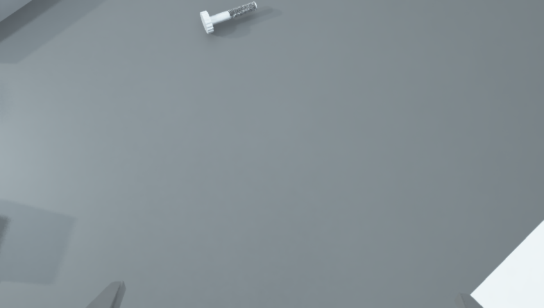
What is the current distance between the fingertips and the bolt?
approx 28.6cm
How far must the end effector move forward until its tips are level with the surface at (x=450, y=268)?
Approx. 15.4cm.
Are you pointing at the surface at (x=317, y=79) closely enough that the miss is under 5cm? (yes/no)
No
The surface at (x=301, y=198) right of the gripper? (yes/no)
Yes
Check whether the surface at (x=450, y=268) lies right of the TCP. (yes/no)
Yes
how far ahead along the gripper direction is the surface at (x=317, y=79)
Approximately 26.4cm.
